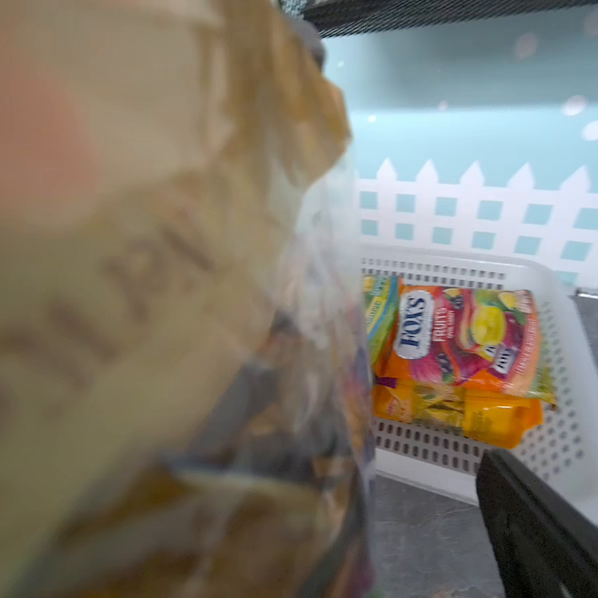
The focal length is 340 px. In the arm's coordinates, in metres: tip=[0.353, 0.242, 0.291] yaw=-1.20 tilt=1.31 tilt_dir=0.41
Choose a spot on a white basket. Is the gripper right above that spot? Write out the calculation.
White basket: pixel (433, 459)
Spot straight below the gripper: below the image
Gap right in the image ≈ 0.075 m
Gap up in the image ≈ 0.111 m
Image right, in the arm's axes = (cos(yaw), sin(yaw)) = (cos(-1.20), sin(-1.20)) = (0.362, -0.932)
Image up, in the arm's axes = (-sin(yaw), cos(yaw)) = (0.932, 0.362)
Move = gap right · image right + gap up · image up = 0.075 · (0.362, -0.932) + 0.111 · (0.932, 0.362) = (0.131, -0.030) m
Target = tip + move = (0.353, 0.242) + (0.131, -0.030) = (0.484, 0.212) m
Distance to move = √(0.131² + (-0.030)²) = 0.134 m
Lined up (within 0.02 m)? 0.134 ≥ 0.02, so no
